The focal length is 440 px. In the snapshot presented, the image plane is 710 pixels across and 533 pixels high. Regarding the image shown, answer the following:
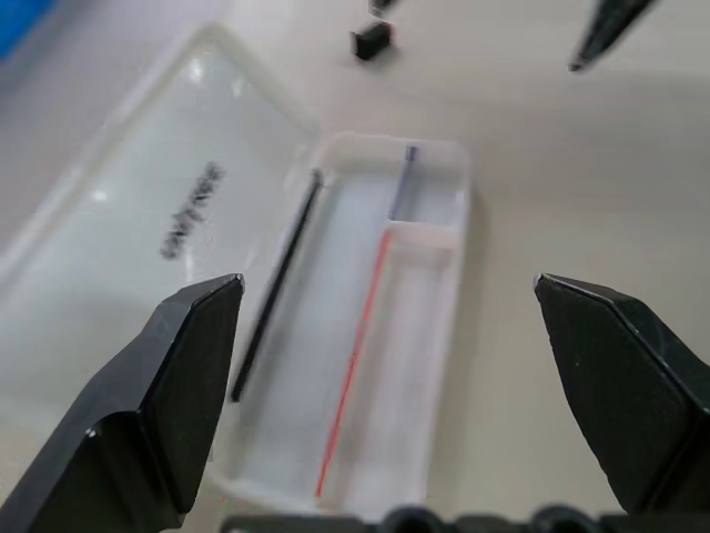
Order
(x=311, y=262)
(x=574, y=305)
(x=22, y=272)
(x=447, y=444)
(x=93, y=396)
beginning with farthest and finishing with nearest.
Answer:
(x=311, y=262), (x=447, y=444), (x=22, y=272), (x=574, y=305), (x=93, y=396)

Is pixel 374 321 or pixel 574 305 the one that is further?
pixel 374 321

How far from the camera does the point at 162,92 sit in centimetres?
19.2

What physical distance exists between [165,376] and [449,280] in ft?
0.573

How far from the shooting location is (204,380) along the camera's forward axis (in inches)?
3.09

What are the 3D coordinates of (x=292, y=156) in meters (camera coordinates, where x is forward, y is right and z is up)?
(0.248, -0.035, 0.063)

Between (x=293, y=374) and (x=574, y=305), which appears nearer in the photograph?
(x=574, y=305)

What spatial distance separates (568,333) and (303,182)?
18.6 cm

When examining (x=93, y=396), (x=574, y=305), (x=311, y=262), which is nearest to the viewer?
(x=93, y=396)

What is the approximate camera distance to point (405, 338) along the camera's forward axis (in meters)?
0.208

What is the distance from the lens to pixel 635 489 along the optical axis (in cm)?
6.9

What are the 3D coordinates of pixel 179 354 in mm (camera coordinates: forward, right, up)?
(68, -27, -14)

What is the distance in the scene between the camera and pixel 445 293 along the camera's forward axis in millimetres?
218

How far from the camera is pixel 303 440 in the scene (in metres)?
0.184

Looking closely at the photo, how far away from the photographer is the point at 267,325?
0.682 feet

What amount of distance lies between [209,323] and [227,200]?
140 mm

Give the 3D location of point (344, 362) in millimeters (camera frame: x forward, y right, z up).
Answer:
(200, -5, -43)

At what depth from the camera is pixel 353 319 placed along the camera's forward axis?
0.695 ft

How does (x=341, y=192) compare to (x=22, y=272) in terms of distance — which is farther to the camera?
(x=341, y=192)

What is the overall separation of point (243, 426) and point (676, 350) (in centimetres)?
16.4

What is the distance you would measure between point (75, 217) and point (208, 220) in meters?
0.055

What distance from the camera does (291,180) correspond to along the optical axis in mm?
244

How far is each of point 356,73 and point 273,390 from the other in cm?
23.8
